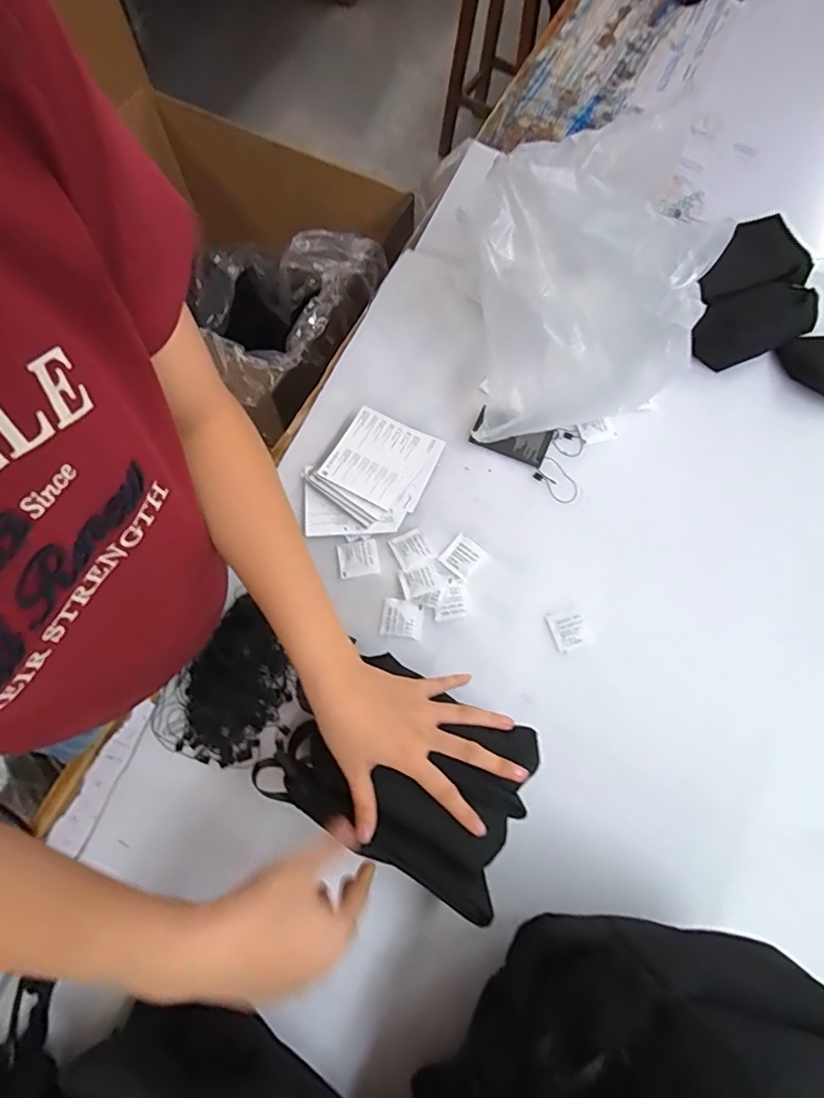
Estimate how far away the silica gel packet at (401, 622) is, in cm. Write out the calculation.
Edge pixels: (381, 616), (423, 623)
Physical size ≈ 4.4 cm
Apparent size = √((423 - 381)² + (623 - 616)²) = 43 px
Focal length ≈ 550 px
Distance = focal length · physical size / apparent size = 550 · 4.4 / 43 = 56.3 cm
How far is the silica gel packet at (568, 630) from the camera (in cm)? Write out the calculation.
Edge pixels: (553, 612), (570, 653)
Physical size ≈ 4.6 cm
Apparent size = √((570 - 553)² + (653 - 612)²) = 44 px
Distance = focal length · physical size / apparent size = 550 · 4.6 / 44 = 57.5 cm
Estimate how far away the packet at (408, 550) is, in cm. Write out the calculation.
Edge pixels: (394, 559), (427, 543)
Physical size ≈ 4.0 cm
Apparent size = √((427 - 394)² + (559 - 543)²) = 37 px
Distance = focal length · physical size / apparent size = 550 · 4.0 / 37 = 59.5 cm
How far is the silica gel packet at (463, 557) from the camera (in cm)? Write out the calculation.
Edge pixels: (476, 543), (450, 573)
Physical size ≈ 4.3 cm
Apparent size = √((476 - 450)² + (573 - 543)²) = 40 px
Distance = focal length · physical size / apparent size = 550 · 4.3 / 40 = 59.1 cm
